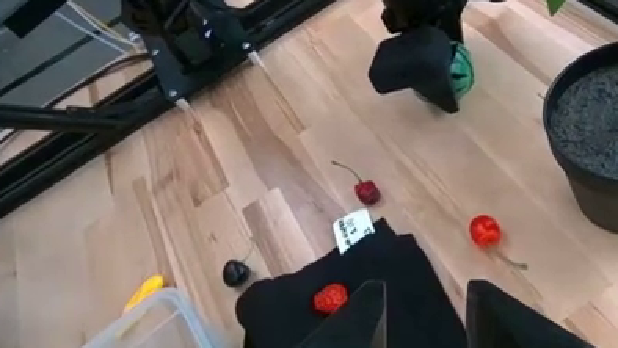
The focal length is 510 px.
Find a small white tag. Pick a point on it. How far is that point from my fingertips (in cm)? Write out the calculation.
Where the fingertips would meet: at (435, 300), depth ~ 10.9 cm
Small white tag: at (352, 228), depth ~ 45.8 cm
Forward = object depth - fingertip depth = 45.8 - 10.9 = 34.9 cm
Right of the fingertips ~ -4.1 cm
Down from the fingertips ~ -0.5 cm
Straight-line distance = sqrt(forward**2 + right**2 + down**2) = sqrt(34.9**2 + (-4.1)**2 + (-0.5)**2) = 35.1 cm
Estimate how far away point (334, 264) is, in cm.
44.0
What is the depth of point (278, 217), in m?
0.497
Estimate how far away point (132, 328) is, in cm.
37.6
